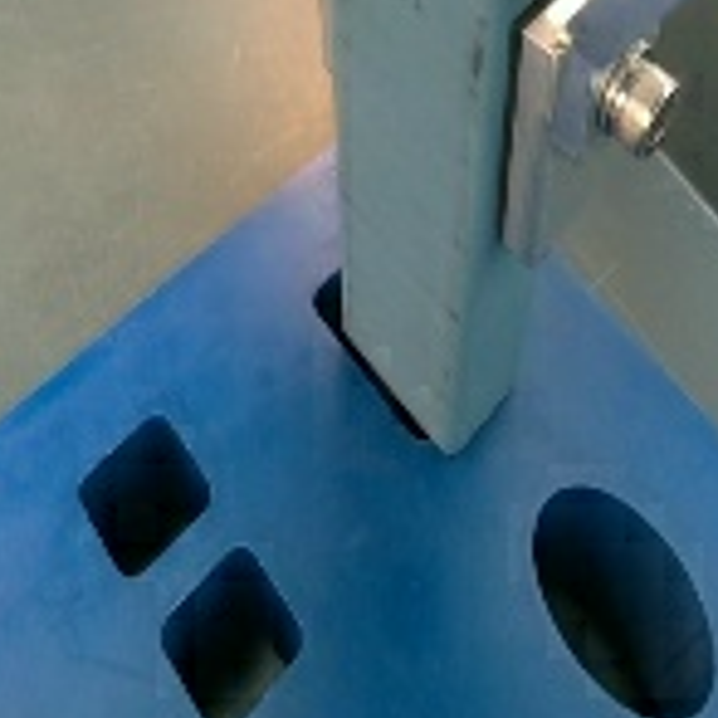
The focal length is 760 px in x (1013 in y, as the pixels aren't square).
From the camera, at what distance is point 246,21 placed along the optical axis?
31.1 centimetres

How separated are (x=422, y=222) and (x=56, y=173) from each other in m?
0.188

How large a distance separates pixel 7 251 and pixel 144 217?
0.045 metres

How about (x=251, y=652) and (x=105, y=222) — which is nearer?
(x=251, y=652)

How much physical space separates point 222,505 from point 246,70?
0.166 metres

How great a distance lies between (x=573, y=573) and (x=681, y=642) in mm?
34

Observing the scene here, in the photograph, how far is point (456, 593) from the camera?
0.171 meters

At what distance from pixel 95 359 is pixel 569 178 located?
4.86 inches

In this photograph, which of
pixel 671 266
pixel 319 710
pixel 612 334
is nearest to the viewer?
pixel 319 710

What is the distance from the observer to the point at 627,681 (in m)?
0.209

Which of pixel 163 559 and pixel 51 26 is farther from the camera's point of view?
pixel 51 26

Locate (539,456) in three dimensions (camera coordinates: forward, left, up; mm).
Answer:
(184, -44, -18)

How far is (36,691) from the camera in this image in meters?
0.163

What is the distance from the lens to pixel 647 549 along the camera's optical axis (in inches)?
7.19

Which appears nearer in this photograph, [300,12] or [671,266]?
[671,266]

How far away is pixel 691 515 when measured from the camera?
0.585 feet

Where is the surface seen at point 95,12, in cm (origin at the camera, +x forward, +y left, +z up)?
(31.2, 10.8, 10.7)

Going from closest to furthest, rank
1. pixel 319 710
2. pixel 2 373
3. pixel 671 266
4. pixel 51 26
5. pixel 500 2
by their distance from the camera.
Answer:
pixel 500 2 < pixel 319 710 < pixel 2 373 < pixel 671 266 < pixel 51 26

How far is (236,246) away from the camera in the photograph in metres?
0.206

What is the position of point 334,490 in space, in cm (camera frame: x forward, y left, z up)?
(18.0, 0.5, -2.3)

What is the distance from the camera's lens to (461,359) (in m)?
0.154

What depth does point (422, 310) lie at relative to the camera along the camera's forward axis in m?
0.153

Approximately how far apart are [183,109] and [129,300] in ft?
0.217
